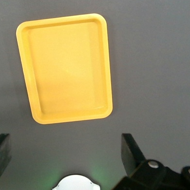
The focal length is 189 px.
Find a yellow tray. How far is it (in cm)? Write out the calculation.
Location: (27, 29)
Edge pixels: (60, 17), (71, 121)
Apparent size = sqrt((71 - 60)**2 + (121 - 17)**2) = 105 px
Physical size ~ 33.3 cm
Depth = focal length * physical size / apparent size = 189 * 33.3 / 105 = 59.9 cm
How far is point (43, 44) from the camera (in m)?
0.585
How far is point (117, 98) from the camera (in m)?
0.634
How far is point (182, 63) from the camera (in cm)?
60.0
